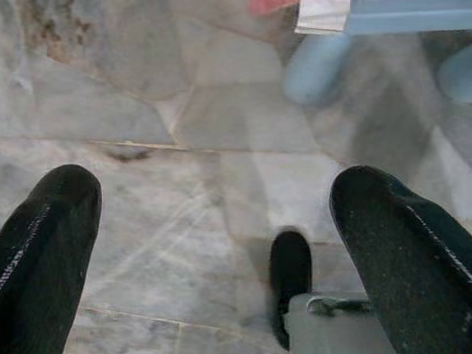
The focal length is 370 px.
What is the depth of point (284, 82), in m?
0.66
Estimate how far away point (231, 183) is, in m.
0.69
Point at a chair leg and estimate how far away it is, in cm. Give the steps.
Pixel: (312, 68)
Edge pixels: (292, 56), (337, 76)
Size in the image = sqrt((337 - 292)^2 + (76 - 56)^2) = 49 px
Physical size ≈ 7.7 cm
Distance from the camera = focal length * physical size / size in the image = 370 * 7.7 / 49 = 58.1 cm
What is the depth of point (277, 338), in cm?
65.3
